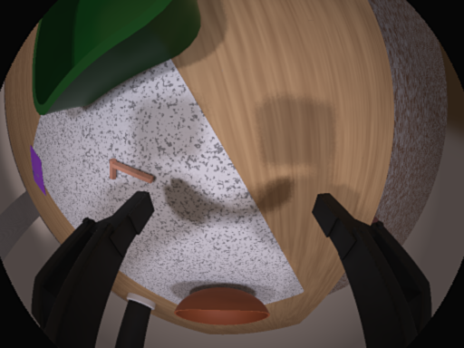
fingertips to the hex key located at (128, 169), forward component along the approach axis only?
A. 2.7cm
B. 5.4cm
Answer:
A
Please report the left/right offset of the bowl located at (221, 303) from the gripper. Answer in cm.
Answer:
1.4cm left
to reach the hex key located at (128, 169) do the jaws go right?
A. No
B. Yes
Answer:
A
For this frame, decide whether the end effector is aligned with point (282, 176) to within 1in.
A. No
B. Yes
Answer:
A
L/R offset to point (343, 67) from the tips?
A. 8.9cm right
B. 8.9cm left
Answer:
A
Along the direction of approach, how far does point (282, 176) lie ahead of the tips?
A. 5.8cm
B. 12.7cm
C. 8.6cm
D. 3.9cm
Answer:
D
